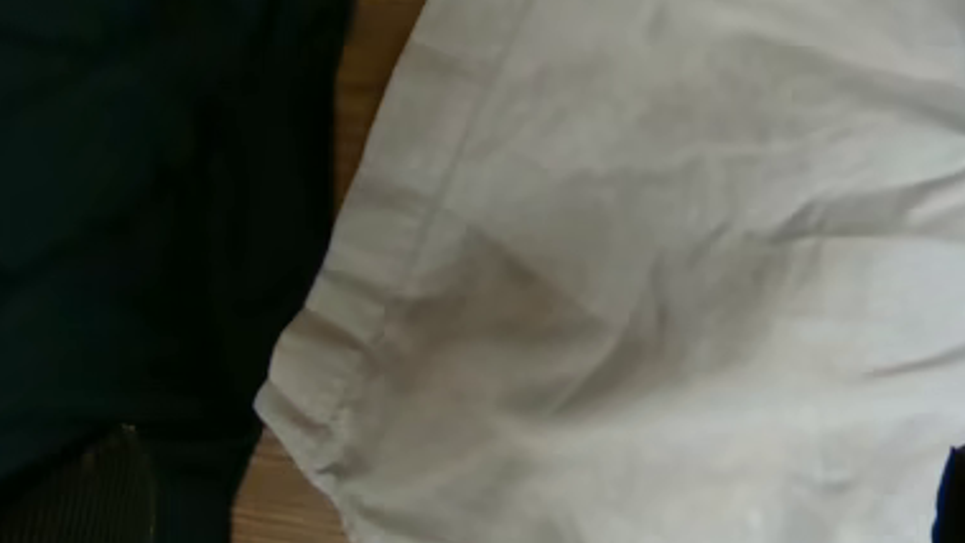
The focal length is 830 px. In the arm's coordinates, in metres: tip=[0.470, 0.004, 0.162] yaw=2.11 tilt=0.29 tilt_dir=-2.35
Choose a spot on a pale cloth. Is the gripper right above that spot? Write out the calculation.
Pale cloth: at (732, 268)
Where the gripper would land: (588, 199)
Offset right in the picture: about 0.045 m
Offset up in the picture: about -0.021 m
Picture right, in the arm's axes = (cos(yaw), sin(yaw)) = (cos(2.11), sin(2.11)) = (-0.513, 0.858)
Picture up, in the arm's axes = (-sin(yaw), cos(yaw)) = (-0.858, -0.513)
Move = offset right * picture right + offset up * picture up = 0.045 * (-0.513, 0.858) + (-0.021) * (-0.858, -0.513) = (-0.005, 0.049) m
Target = tip + move = (0.470, 0.004) + (-0.005, 0.049) = (0.465, 0.053) m
Length of the move = sqrt((-0.005)^2 + 0.049^2) = 0.049 m
Lined up (within 0.02 m)? 0.049 >= 0.02, so no
